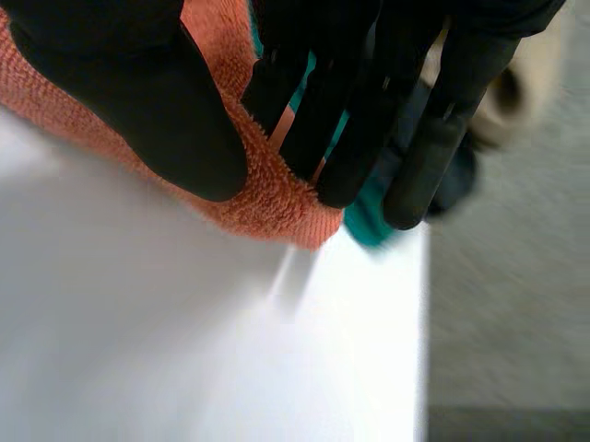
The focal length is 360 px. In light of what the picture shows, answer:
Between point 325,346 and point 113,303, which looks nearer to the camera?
point 113,303

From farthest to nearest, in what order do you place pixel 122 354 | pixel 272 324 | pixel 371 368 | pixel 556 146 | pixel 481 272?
1. pixel 481 272
2. pixel 556 146
3. pixel 371 368
4. pixel 272 324
5. pixel 122 354

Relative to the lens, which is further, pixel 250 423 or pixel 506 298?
pixel 506 298

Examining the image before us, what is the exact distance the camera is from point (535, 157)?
0.619m

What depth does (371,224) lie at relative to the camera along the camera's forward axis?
0.246 m

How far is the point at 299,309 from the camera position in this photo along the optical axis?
192 millimetres

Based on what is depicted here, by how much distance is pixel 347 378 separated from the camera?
0.203m

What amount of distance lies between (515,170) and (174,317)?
0.679 metres

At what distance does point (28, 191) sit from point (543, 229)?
803 mm

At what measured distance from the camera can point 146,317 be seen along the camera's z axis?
5.46 inches

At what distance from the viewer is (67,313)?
0.402ft

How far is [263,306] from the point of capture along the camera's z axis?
0.582ft

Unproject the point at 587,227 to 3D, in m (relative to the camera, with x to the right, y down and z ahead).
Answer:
(0.542, 0.018, 0.659)

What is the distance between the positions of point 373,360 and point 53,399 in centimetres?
17.0

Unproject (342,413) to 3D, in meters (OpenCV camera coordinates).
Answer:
(0.027, 0.106, 0.196)

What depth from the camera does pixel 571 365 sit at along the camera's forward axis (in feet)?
2.742

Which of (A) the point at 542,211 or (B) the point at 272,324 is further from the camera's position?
(A) the point at 542,211

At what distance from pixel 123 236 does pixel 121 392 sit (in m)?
0.057

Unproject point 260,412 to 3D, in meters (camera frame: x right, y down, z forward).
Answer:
(-0.014, 0.087, 0.162)

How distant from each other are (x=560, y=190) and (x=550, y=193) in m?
0.016

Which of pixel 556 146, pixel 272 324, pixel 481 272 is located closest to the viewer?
pixel 272 324

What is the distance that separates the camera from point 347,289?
0.731ft

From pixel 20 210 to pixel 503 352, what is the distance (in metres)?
1.028
